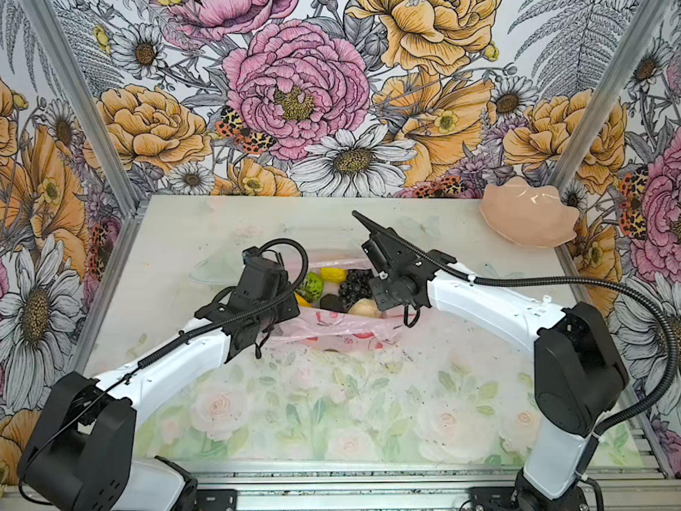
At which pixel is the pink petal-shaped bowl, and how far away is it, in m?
(532, 214), 1.210 m
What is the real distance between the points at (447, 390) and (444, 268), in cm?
39.9
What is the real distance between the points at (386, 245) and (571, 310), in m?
0.288
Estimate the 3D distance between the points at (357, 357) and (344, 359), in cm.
2.8
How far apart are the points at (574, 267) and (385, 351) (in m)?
0.598
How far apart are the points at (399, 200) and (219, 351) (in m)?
0.819
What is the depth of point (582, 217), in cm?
113.0
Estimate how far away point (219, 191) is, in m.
1.255
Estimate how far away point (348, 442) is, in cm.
83.4
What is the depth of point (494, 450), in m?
0.828
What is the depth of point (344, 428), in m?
0.849
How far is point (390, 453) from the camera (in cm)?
82.3
